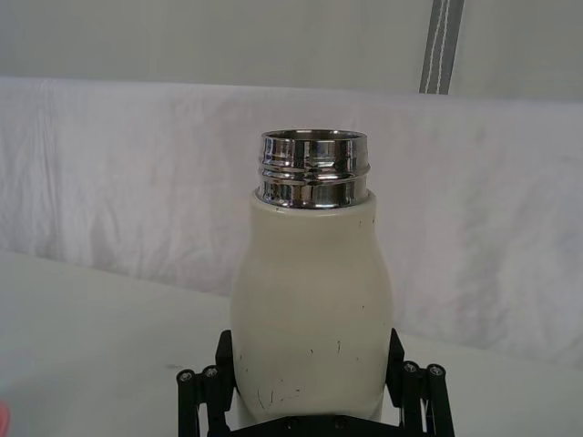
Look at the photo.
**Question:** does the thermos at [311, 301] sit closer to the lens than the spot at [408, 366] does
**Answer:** Yes

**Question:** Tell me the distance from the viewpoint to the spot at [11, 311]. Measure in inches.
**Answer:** Close to 18.7 in.

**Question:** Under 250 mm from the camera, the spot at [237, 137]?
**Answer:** No

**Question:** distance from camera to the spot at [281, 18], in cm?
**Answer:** 71.4 cm or so.

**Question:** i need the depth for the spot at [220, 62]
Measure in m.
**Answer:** It's 0.775 m away.

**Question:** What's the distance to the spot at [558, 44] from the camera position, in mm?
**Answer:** 592 mm from the camera.

